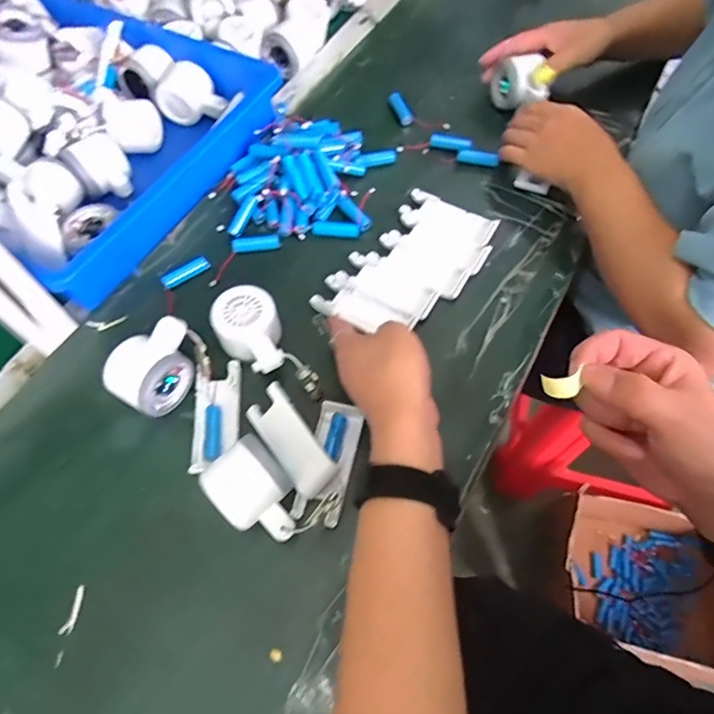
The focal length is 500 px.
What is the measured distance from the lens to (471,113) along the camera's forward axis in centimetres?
66.9

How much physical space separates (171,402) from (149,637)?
192 millimetres

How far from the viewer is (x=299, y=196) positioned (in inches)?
21.68

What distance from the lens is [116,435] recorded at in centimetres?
45.7

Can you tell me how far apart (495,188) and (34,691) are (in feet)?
2.13

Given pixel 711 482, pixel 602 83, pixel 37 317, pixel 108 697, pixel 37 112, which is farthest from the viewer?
pixel 602 83

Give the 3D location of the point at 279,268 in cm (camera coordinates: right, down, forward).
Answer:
(-8.3, -9.6, 54.0)

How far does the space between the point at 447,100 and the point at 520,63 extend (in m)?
0.10

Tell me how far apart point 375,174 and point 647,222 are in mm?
306

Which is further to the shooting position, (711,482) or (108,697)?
(108,697)

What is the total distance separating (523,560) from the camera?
1154mm

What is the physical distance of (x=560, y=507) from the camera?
1168 millimetres

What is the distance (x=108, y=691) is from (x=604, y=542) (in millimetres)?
1070

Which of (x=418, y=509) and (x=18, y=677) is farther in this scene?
(x=18, y=677)

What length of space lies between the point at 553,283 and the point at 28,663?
1.883 ft

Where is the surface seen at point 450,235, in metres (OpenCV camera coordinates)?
(0.105, -0.136, 0.559)

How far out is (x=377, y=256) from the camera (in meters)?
0.54

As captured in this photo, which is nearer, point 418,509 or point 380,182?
point 418,509

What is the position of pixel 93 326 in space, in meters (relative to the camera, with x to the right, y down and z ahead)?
(-0.263, -0.031, 0.499)

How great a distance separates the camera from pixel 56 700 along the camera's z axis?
0.37 meters

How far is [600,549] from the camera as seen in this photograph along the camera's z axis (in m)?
1.13

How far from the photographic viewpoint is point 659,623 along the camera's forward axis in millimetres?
1065

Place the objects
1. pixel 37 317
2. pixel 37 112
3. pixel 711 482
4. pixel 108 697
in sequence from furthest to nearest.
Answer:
pixel 37 112, pixel 37 317, pixel 108 697, pixel 711 482
